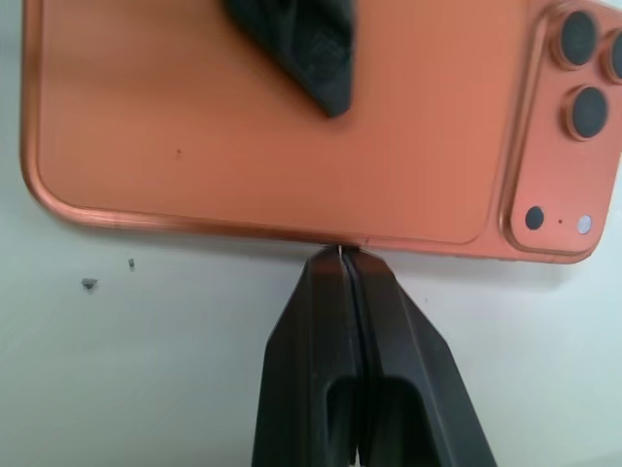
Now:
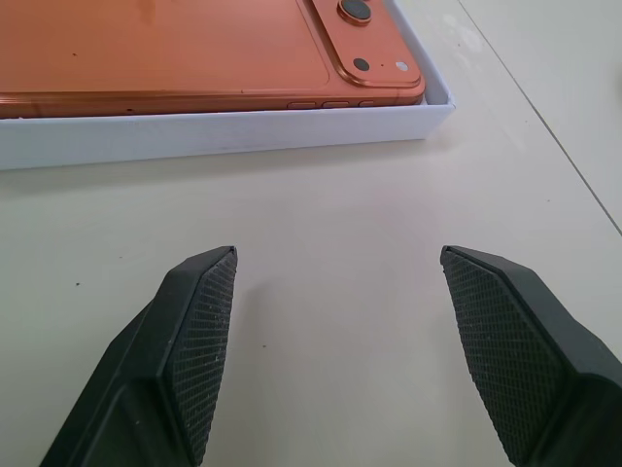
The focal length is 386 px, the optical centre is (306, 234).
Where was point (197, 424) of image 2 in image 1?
on the gripper
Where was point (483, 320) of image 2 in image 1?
on the gripper
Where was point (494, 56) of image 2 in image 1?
out of view
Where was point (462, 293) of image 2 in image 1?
on the gripper
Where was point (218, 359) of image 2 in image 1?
on the gripper
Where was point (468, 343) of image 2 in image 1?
on the gripper
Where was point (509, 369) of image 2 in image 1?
on the gripper
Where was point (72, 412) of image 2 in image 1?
on the gripper
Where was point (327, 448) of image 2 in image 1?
out of view
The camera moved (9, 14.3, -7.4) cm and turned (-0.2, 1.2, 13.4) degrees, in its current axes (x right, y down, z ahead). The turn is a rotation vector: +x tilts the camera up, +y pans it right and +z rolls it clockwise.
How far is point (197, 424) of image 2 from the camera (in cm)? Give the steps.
Same point in image 1: it moves with the camera, so can't triangulate
Depth ≈ 6.8 cm
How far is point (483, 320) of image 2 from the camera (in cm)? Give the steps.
Same point in image 1: it moves with the camera, so can't triangulate
Depth ≈ 7.9 cm
